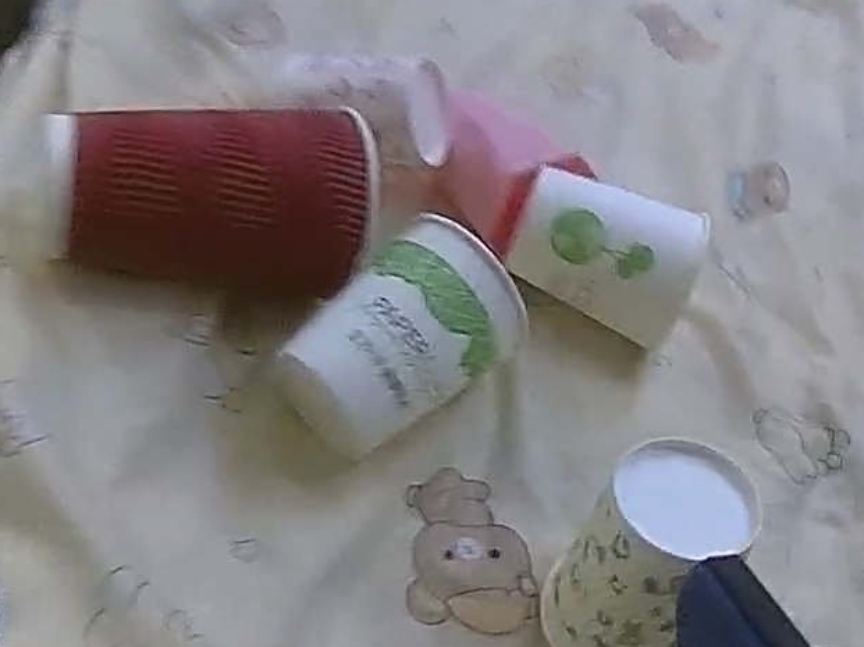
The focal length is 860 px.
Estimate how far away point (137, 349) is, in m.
0.341
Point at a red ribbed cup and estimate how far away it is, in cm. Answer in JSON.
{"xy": [260, 203], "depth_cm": 33.2}
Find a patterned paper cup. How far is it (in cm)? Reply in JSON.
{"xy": [617, 253], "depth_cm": 35.9}
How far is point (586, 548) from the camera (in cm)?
27.3
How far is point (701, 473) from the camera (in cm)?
26.7
